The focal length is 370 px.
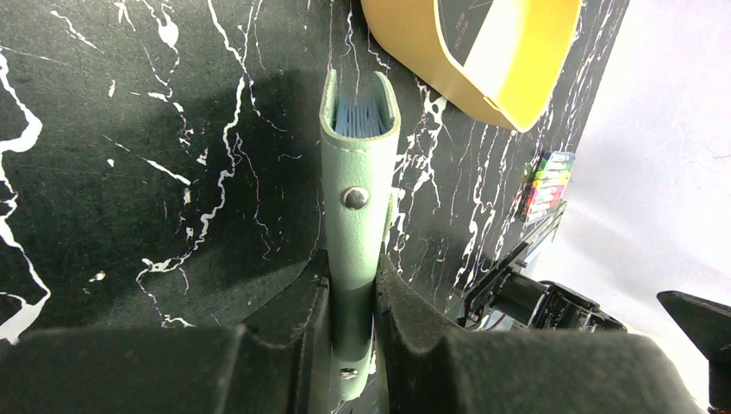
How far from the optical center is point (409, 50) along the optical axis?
0.162 meters

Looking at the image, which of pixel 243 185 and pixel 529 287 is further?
pixel 529 287

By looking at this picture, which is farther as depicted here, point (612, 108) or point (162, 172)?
point (612, 108)

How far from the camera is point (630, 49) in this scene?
57.0cm

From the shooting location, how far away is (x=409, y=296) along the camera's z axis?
94mm

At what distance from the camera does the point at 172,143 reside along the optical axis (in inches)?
4.91

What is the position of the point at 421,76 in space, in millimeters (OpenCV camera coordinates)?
(33, -71, 197)

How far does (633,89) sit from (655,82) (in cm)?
2.8

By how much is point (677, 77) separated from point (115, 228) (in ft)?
2.382

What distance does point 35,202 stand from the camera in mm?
103

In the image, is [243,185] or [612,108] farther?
[612,108]

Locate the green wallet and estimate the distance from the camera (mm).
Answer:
[358,172], 83 mm

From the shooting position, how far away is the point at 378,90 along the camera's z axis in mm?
101

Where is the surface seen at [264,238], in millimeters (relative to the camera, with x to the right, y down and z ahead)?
(-44, 13, 172)

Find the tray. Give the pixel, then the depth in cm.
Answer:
(516, 85), 27.8 cm

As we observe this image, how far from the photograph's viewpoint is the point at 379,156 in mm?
82

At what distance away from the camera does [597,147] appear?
64.3cm

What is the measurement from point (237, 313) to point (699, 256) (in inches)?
29.21

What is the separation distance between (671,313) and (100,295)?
1.189 feet
